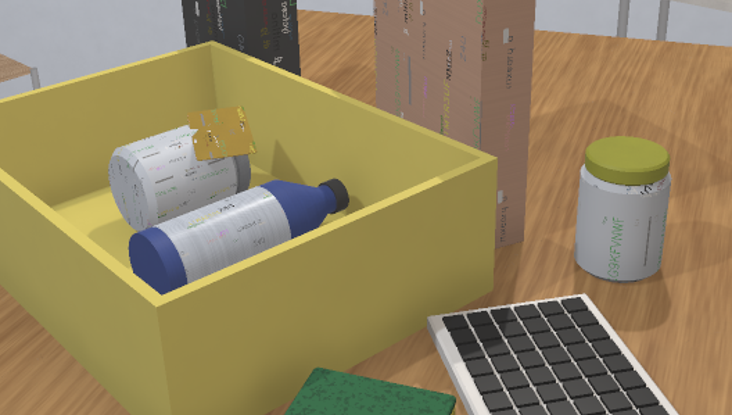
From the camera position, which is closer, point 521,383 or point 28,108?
point 521,383

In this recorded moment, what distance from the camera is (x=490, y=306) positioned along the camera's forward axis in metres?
0.804

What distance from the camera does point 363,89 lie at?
1229 mm

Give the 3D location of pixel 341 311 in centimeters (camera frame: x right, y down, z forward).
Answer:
(-1.7, 7.4, 70.9)

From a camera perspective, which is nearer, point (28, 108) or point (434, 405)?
point (434, 405)

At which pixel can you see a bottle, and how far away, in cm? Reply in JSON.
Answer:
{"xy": [230, 231], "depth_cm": 80.3}

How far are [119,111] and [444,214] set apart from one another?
396 mm

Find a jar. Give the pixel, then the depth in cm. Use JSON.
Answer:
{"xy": [171, 178], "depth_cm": 87.6}

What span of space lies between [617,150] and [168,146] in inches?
15.29

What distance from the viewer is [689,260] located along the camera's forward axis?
858 millimetres

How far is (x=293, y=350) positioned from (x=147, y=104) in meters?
0.409

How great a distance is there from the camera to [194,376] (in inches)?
25.10

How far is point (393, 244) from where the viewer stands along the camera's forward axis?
0.721 metres

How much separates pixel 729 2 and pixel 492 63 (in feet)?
3.842

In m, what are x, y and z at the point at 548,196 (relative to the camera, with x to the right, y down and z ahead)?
(0.176, -0.011, 0.967)

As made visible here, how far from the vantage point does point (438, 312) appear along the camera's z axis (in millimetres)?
786

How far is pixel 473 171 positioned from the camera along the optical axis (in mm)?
754

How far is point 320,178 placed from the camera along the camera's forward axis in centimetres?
94.9
